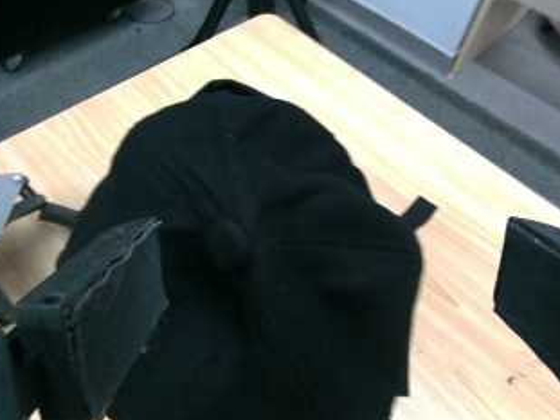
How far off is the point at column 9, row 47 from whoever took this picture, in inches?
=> about 52.6 in
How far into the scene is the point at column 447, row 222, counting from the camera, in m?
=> about 0.427 m
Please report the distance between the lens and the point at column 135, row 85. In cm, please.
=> about 53.0 cm
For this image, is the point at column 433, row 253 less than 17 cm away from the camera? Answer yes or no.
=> no
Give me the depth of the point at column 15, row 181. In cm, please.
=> about 30.8 cm
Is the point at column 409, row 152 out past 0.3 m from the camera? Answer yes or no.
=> yes
